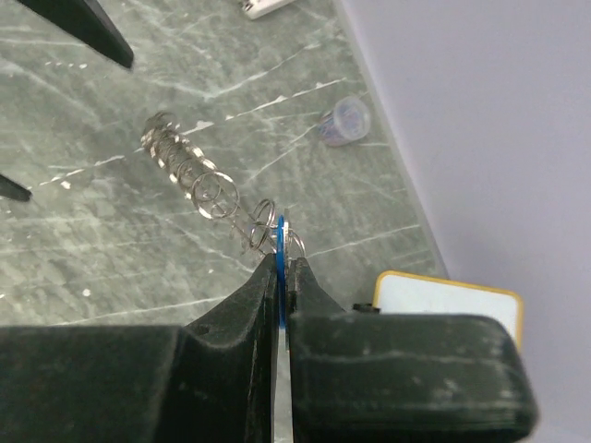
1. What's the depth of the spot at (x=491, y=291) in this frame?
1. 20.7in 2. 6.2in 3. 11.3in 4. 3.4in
1
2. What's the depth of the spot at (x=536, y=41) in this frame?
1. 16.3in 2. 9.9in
1
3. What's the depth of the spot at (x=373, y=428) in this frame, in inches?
1.1in
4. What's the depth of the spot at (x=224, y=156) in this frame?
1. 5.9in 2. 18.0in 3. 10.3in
2
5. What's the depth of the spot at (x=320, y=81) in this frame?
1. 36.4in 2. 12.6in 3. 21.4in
3
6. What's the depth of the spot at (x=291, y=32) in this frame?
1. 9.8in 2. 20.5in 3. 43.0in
2
